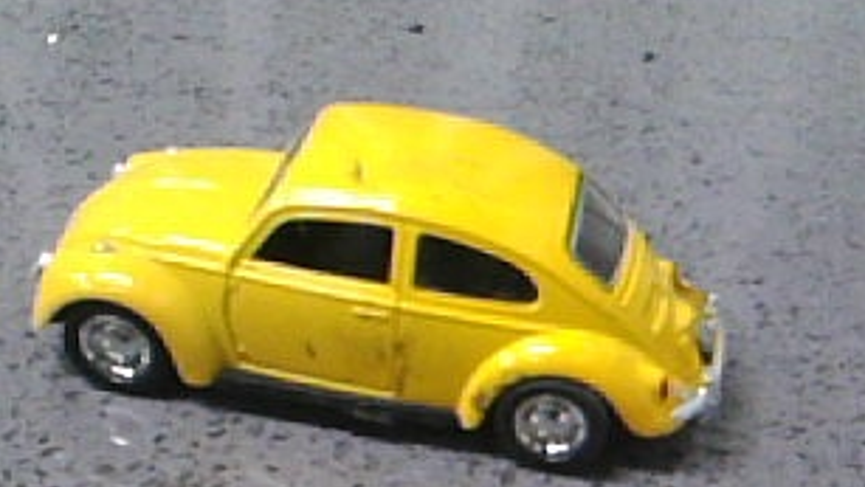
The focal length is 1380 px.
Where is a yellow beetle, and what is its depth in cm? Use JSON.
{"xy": [426, 260], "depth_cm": 20.1}
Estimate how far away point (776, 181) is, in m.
0.30
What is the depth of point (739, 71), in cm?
35.1
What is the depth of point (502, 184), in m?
0.21
